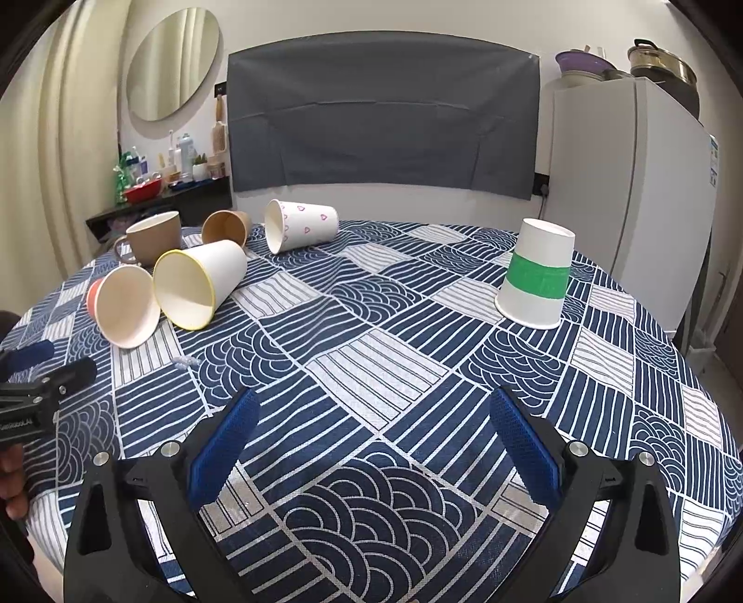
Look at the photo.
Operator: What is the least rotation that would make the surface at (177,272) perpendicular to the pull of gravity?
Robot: 73°
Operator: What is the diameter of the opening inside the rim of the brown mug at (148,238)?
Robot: 8.1 centimeters
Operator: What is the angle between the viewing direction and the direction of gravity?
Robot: 59°
